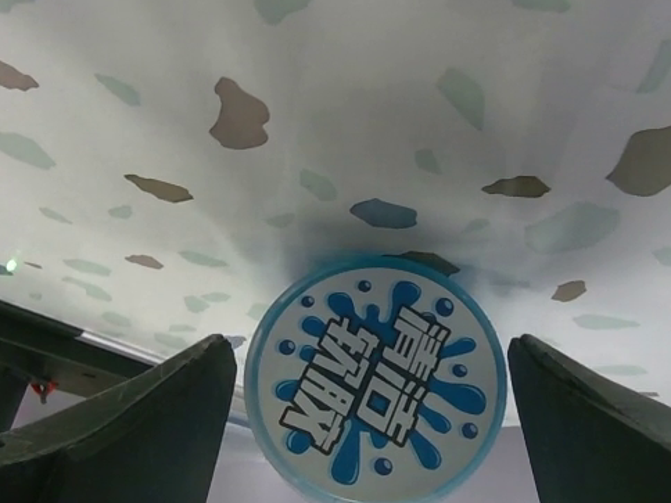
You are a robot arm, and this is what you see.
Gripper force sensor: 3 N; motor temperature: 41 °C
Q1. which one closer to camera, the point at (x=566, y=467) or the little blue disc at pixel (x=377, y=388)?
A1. That would be the point at (x=566, y=467).

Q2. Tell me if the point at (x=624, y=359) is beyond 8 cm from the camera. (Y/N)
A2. Y.

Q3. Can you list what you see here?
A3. Round labelled container, two dark gripper fingers, speckled surface, small red item, green light

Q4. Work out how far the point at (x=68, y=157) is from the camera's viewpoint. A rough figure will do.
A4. Estimated at 13 cm.

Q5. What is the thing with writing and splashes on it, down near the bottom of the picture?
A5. A round container or lid

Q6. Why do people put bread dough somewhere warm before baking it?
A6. To help it rise

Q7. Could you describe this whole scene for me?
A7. Two dark gripper fingers sit on either side of a round container with a blue rim, whose label has Chinese characters over blue splashes. Behind it is a pale surface scattered with green, brown and bluish-grey patches. A darker area with a small red item shows at the lower left.

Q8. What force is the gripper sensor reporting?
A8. 3 N

